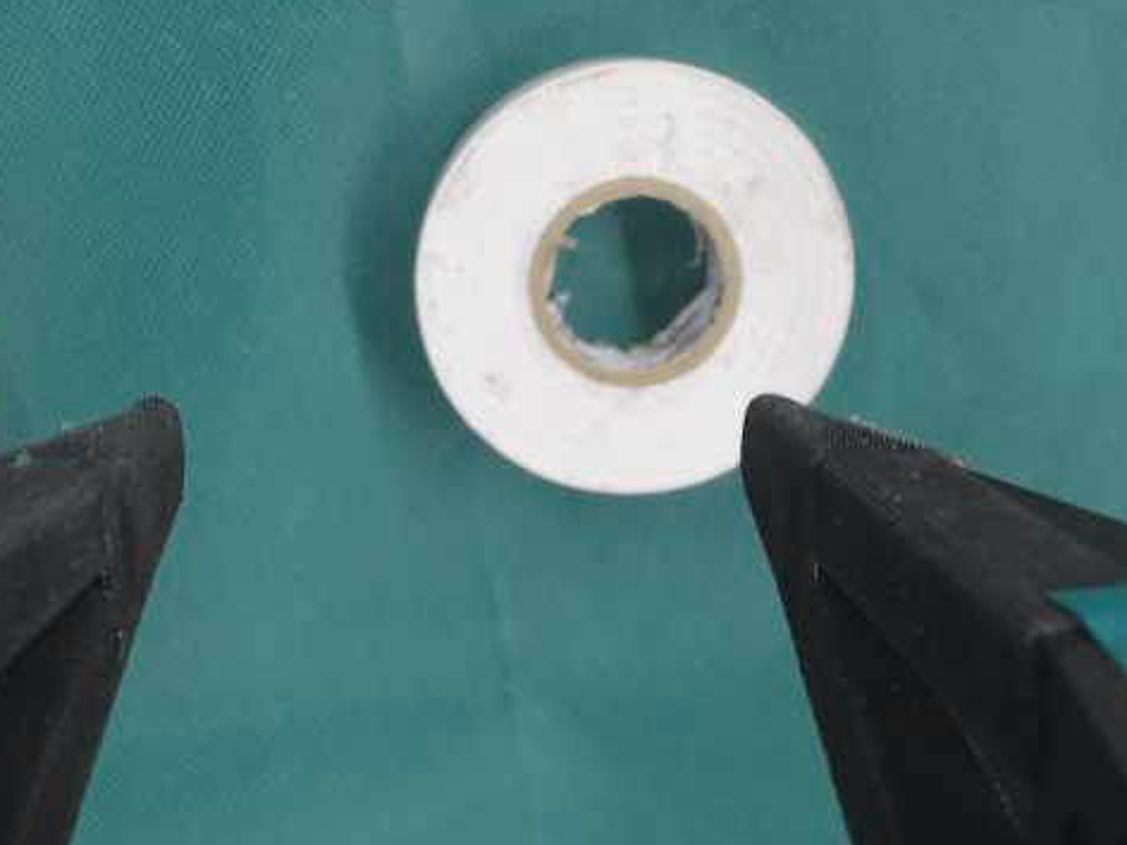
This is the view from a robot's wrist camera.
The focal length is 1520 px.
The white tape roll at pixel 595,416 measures 0.075 m across.
